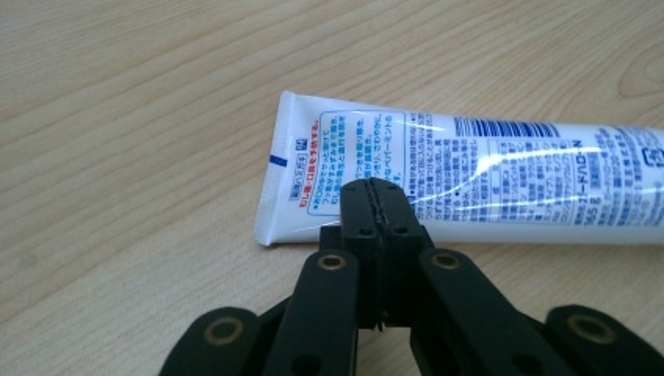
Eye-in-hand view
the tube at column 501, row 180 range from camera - 5 inches
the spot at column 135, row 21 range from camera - 6 inches
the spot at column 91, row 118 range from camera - 5 inches
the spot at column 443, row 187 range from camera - 5 inches
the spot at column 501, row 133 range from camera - 5 inches
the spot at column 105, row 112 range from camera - 5 inches
